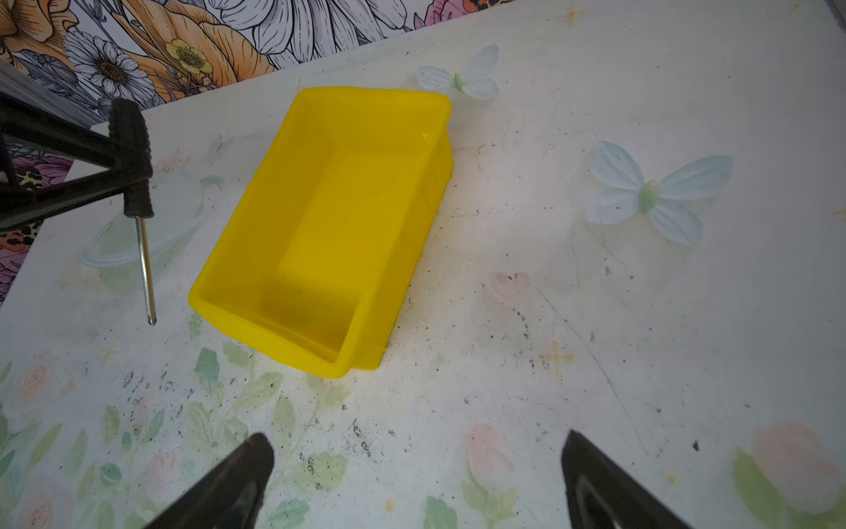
Give me the depth of the yellow bin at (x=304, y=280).
[a] 328 millimeters
[b] 153 millimeters
[c] 704 millimeters
[d] 71 millimeters
[a] 328 millimeters

The yellow bin: left or right of the hand?
[a] left
[b] right
[a] left

